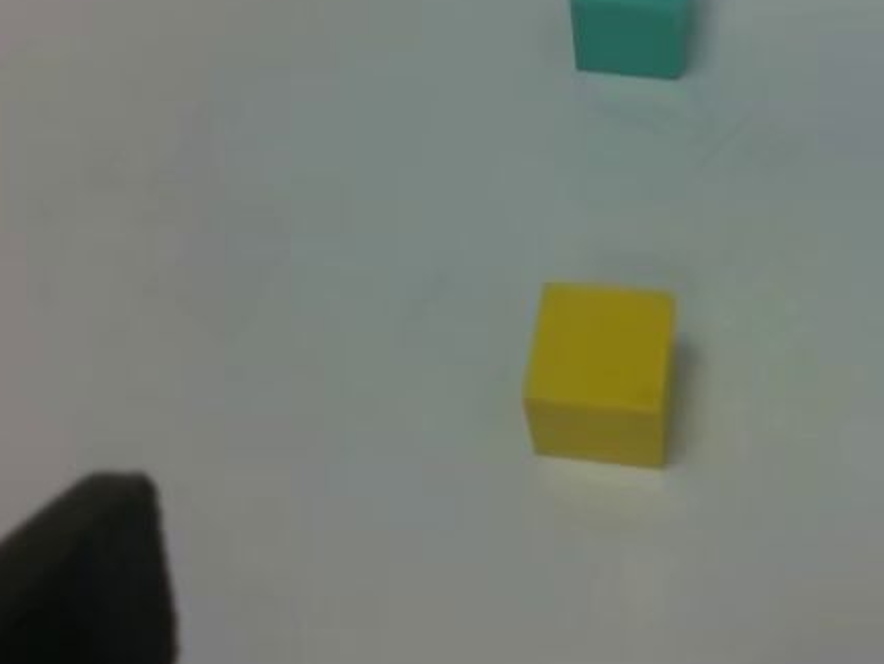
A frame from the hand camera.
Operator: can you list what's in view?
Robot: yellow cube, teal cube, dark shape in the corner, pale surface
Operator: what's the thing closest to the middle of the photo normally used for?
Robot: stacking or building
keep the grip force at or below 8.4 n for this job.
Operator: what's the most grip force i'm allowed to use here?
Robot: you can use up to 8.4 n of grip force.
Operator: The yellow cube at (600,370) — how far ahead of the fingertips along the approach axis? A rough figure will do. Reply in plain English.
Robot: In the pointing direction, the distance still to close between the jaws and the yellow cube at (600,370) is 18 centimetres.
Operator: Along the tool's pointing axis, how far past the tip is the teal cube at (635,1)? A rough figure will do. Reply in plain English.
Robot: The gripper's remaining advance to be level with the teal cube at (635,1) is 30 centimetres.
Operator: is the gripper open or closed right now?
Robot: can't tell from this view
